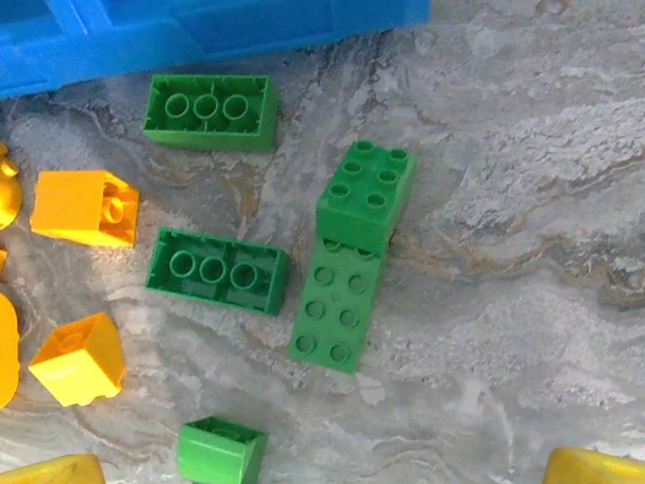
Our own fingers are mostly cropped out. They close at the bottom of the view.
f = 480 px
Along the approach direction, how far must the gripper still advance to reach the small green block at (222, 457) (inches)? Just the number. 3.4
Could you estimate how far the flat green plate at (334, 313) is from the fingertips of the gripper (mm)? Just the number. 126
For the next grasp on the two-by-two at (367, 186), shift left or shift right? right
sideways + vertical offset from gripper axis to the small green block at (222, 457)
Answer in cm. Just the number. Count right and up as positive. [-4.3, -8.0]
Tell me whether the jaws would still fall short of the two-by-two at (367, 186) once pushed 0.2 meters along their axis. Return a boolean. False
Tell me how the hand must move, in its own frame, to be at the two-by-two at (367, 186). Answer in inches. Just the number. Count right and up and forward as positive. [0.8, 1.0, 5.4]
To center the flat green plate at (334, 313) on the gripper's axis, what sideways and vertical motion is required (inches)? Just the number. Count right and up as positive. [0.2, -1.1]
